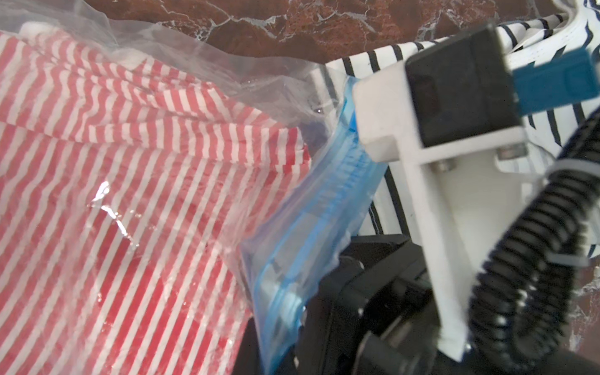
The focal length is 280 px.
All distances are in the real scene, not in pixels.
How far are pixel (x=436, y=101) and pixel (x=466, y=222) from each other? 4.0 cm
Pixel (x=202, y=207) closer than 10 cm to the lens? No
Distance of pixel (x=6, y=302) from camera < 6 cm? No
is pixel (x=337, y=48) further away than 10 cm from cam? Yes
